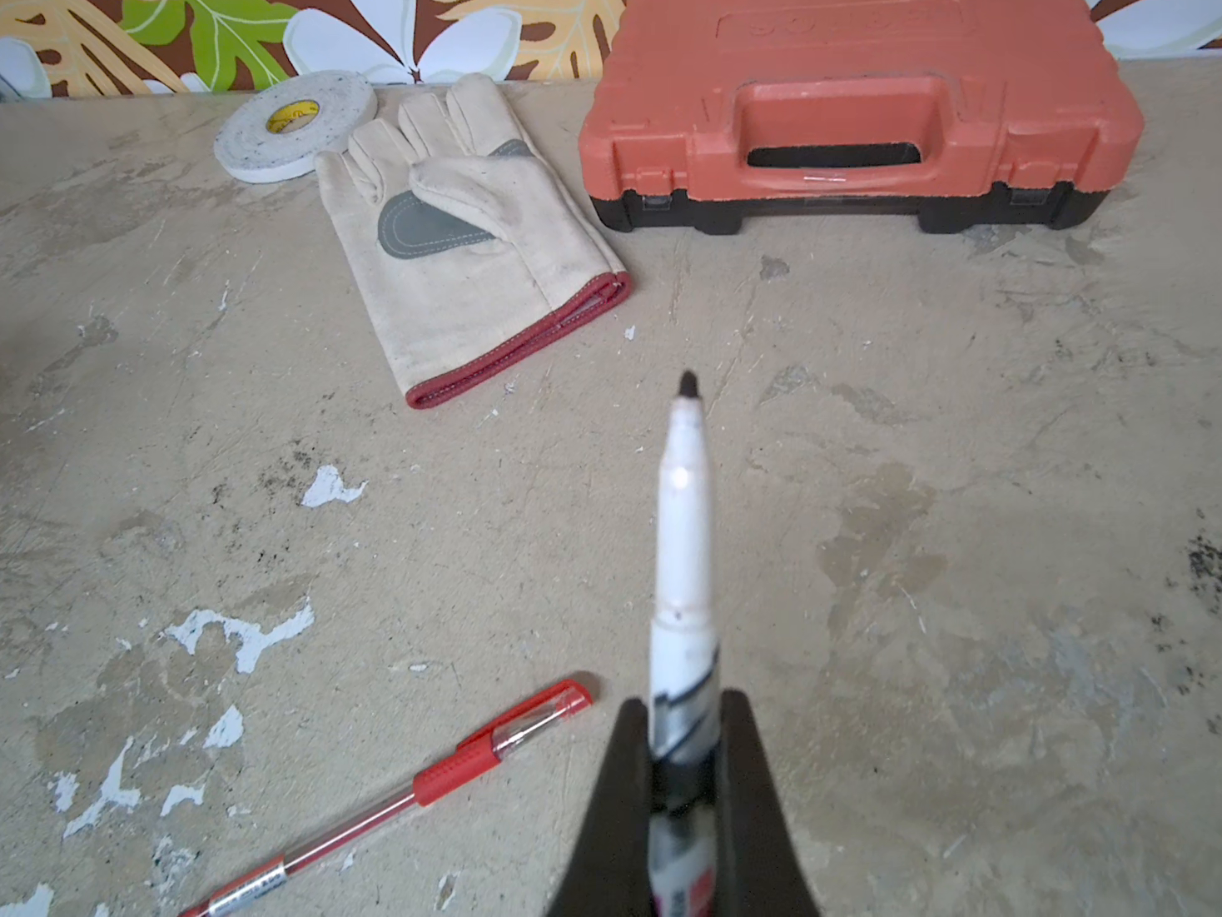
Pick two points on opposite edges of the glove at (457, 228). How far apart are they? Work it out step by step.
True span ≈ 12.8 cm
Edge pixels: (358, 285), (553, 175)
Span in the image = √((553 - 358)² + (285 - 175)²) = 224 px
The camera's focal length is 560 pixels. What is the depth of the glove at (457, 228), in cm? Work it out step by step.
Distance from the camera = focal length × true span / span in the image = 560 × 12.8 / 224 = 32.0 cm
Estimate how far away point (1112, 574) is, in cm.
20.8
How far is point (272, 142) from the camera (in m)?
0.415
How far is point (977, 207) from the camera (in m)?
0.284
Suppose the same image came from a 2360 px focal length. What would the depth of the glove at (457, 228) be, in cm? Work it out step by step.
Distance from the camera = focal length × true span / span in the image = 2360 × 12.8 / 224 = 134.9 cm
